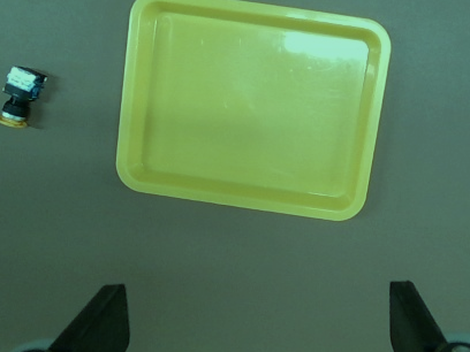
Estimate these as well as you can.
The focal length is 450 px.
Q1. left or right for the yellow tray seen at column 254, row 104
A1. Left.

